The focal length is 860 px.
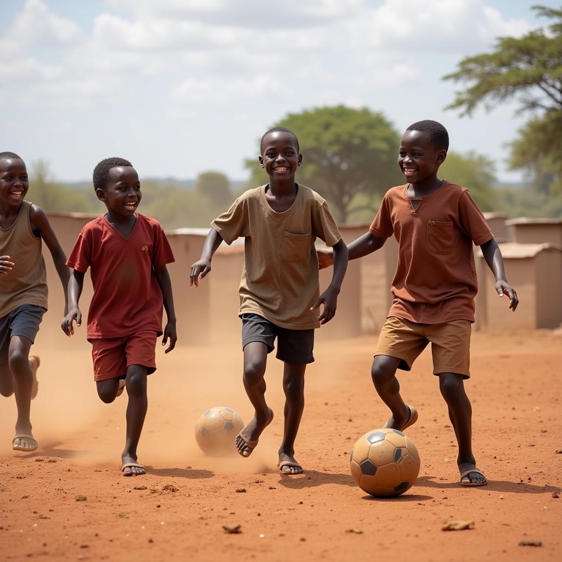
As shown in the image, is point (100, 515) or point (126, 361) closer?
point (100, 515)

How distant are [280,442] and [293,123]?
45.5 m

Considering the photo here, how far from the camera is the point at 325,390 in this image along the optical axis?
959cm

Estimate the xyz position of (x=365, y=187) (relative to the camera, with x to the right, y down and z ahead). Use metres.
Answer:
(5.10, -5.67, 52.25)

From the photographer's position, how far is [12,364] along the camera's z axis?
5.82m

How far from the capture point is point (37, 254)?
620 cm

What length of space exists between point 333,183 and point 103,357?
156 feet

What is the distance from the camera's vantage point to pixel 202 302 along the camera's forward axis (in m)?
16.4

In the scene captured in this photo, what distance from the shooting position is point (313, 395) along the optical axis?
9.18m

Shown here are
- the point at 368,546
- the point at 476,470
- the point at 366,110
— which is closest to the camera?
the point at 368,546

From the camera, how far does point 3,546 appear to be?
3.68 metres

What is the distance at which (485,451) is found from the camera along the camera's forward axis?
19.4 feet

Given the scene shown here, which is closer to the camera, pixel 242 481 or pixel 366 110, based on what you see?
pixel 242 481

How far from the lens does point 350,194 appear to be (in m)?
52.5

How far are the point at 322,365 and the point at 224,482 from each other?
7.55 metres

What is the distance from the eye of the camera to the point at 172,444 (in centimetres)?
638

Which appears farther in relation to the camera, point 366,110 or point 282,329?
point 366,110

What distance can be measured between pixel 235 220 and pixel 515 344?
1191cm

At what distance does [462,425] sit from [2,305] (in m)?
3.26

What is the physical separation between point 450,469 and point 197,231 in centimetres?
1661

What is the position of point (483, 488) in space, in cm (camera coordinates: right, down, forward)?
(112, 114, 475)

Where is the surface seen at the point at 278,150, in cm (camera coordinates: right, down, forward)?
(-1, -78, 516)

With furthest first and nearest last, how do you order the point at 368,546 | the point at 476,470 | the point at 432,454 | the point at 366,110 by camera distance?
1. the point at 366,110
2. the point at 432,454
3. the point at 476,470
4. the point at 368,546
